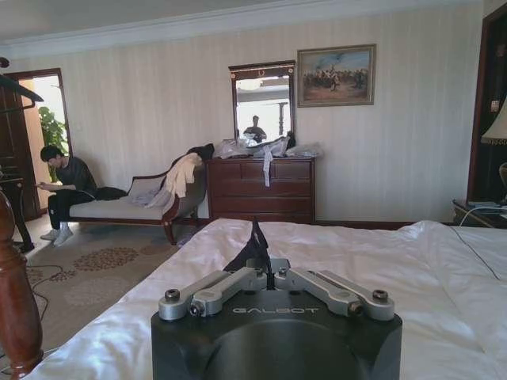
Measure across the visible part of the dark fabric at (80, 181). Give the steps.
True size ≈ 47.3 cm
Opposite edges: (67, 166), (93, 196)
Size in the image = sqrt((93 - 67)^2 + (196 - 166)^2) = 40 px
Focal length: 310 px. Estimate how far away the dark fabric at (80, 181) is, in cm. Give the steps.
Distance from the camera = focal length * true size / size in the image = 310 * 47.3 / 40 = 366.6 cm
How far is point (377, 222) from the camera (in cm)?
354.6
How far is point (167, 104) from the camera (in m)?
3.88
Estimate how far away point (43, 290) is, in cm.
242.8
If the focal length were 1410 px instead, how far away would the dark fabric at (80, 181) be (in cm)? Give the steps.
Distance from the camera = focal length * true size / size in the image = 1410 * 47.3 / 40 = 1667.3 cm
